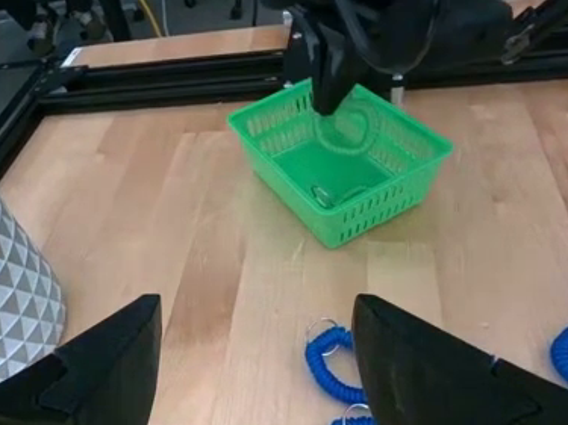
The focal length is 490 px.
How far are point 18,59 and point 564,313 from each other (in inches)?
123.42

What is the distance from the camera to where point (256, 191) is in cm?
44.1

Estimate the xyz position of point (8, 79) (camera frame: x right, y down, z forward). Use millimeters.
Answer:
(-1555, -757, 2602)

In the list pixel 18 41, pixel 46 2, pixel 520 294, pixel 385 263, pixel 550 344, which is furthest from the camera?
pixel 18 41

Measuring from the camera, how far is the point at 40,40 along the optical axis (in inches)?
105.43

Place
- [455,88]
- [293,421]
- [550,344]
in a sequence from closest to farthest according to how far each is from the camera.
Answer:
[293,421], [550,344], [455,88]

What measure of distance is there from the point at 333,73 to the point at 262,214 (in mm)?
133

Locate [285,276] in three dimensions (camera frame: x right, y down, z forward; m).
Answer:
(0.000, 0.048, 0.371)

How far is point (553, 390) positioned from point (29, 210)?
1.592ft

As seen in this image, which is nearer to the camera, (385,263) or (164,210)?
(385,263)

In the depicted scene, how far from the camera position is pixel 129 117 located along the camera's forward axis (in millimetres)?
555

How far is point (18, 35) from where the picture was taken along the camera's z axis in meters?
2.991

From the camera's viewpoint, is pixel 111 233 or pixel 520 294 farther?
pixel 111 233

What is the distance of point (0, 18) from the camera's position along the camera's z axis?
3261mm

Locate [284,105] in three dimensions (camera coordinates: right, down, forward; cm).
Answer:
(-0.2, -9.6, 45.1)

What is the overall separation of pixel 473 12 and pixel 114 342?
9.97 inches

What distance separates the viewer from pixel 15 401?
0.055 m

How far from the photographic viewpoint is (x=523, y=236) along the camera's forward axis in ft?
1.230

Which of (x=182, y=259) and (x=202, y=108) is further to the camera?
(x=202, y=108)

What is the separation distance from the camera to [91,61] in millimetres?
652

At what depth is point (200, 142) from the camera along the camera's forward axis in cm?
50.4

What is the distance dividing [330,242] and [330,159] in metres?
0.111

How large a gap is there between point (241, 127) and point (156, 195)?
10.2cm
